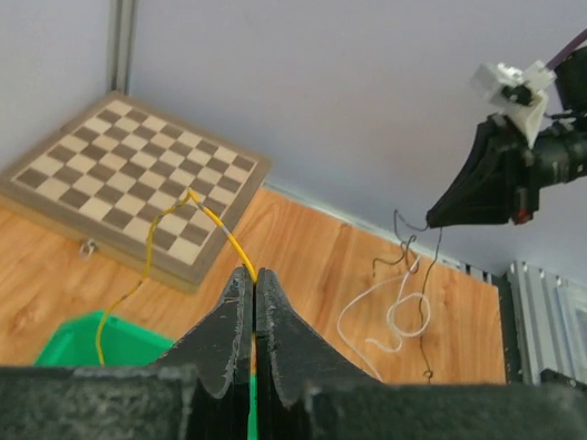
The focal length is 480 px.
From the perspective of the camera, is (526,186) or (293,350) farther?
(526,186)

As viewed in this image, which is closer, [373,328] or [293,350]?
[293,350]

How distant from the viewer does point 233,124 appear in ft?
2.608

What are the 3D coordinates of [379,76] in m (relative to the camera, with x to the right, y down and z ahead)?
(0.120, -0.204, 0.693)

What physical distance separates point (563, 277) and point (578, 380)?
0.673 ft

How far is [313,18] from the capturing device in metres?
0.665

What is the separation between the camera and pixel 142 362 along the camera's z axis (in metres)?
0.446

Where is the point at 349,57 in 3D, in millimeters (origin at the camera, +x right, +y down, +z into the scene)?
(77, -229, 686)

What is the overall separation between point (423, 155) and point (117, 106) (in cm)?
48.3

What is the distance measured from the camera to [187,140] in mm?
737

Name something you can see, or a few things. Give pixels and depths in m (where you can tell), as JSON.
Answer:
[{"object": "green tray", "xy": [146, 346], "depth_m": 0.433}, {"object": "yellow cable", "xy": [240, 252]}]

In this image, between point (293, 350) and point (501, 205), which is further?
point (501, 205)

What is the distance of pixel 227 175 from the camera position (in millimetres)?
709

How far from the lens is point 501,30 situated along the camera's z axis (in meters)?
0.625

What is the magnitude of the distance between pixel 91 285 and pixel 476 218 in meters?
0.431

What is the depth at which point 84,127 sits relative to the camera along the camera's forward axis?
2.239 ft

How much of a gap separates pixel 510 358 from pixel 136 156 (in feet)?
1.952

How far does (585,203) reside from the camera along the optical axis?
2.429 ft
